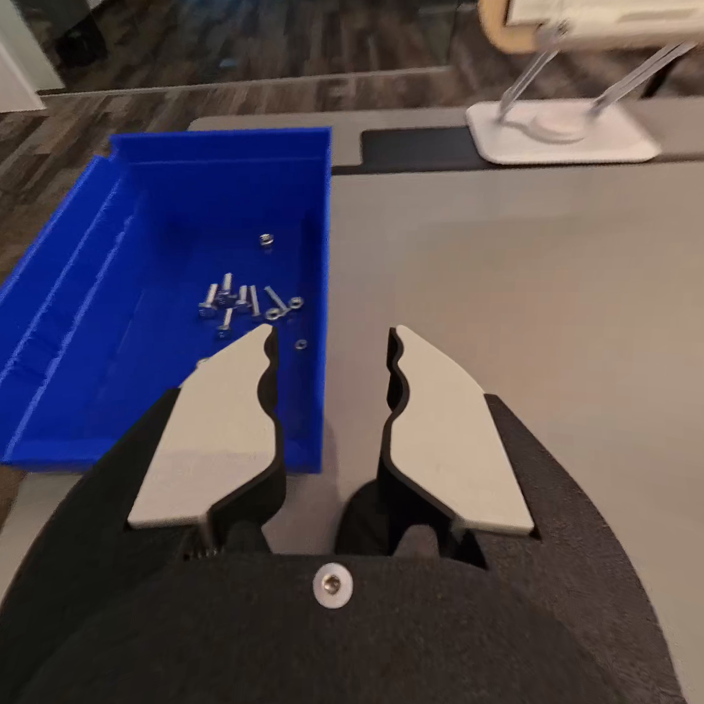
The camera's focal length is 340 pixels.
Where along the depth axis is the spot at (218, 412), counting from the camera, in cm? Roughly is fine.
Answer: The distance between the lens and the spot at (218, 412) is 8 centimeters.
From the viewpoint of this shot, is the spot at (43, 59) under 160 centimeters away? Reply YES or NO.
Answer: NO
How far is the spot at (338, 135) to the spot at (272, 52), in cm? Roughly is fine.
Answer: A straight line from the spot at (338, 135) to the spot at (272, 52) would be 304 centimeters long.
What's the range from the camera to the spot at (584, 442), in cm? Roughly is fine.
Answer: Measured from the camera, the spot at (584, 442) is 26 centimeters away.
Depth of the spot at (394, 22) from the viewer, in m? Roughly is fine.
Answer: The spot at (394, 22) is at a depth of 2.89 meters.
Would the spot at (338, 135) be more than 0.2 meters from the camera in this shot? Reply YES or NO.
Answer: YES
